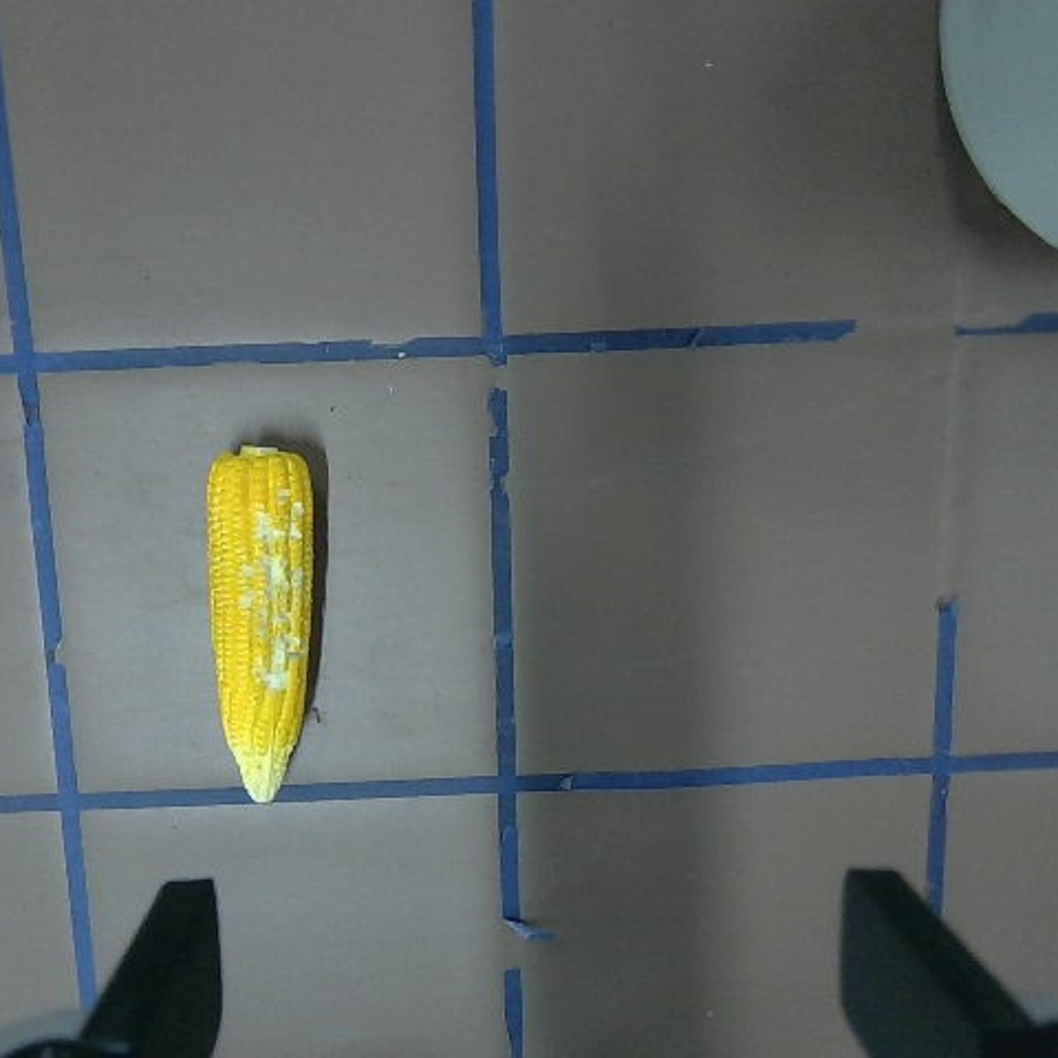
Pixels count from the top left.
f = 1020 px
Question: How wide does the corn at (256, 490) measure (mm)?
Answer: 47 millimetres wide.

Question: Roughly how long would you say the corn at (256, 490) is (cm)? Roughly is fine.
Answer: It's about 18 centimetres long.

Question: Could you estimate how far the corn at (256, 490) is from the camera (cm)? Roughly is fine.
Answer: It's roughly 48 centimetres from the lens.

